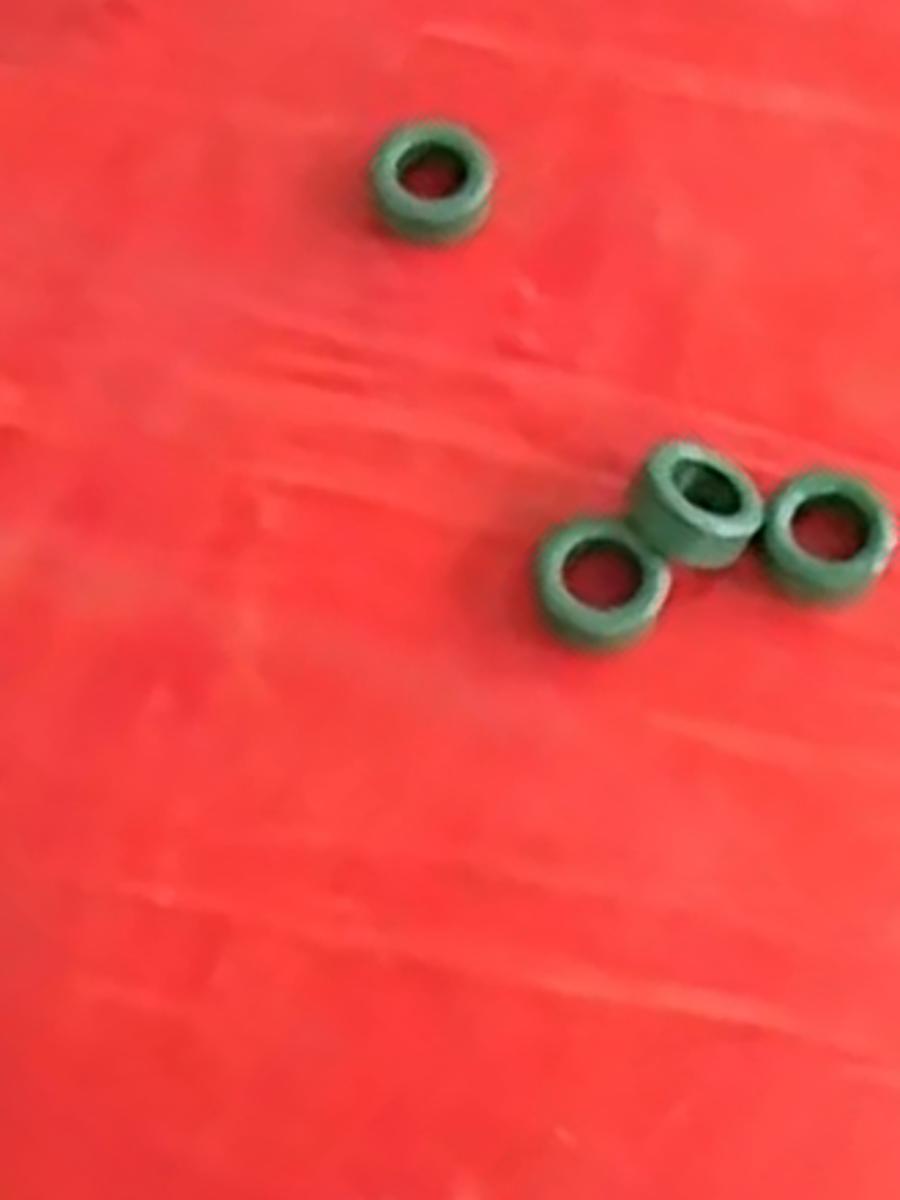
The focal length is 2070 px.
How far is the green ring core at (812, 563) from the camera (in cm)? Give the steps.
Edge pixels: (758, 535), (898, 535)
Actual size: about 3.3 cm
Size in the image = 898 - 758 = 140 px
Depth = focal length * actual size / size in the image = 2070 * 3.3 / 140 = 48.8 cm
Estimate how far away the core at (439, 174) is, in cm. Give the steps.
Edge pixels: (367, 180), (496, 180)
Actual size: about 3.3 cm
Size in the image = 496 - 367 = 129 px
Depth = focal length * actual size / size in the image = 2070 * 3.3 / 129 = 53.0 cm
